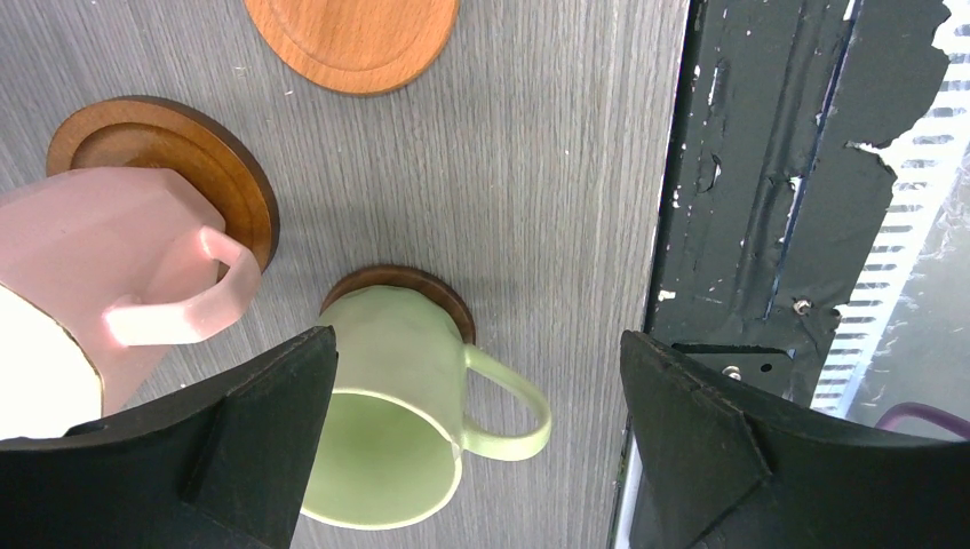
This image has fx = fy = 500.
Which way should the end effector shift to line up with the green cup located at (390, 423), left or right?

left

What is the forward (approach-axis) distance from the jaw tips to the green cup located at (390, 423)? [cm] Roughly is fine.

3

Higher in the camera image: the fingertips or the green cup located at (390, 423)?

the fingertips

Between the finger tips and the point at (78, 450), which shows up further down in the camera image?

the point at (78, 450)

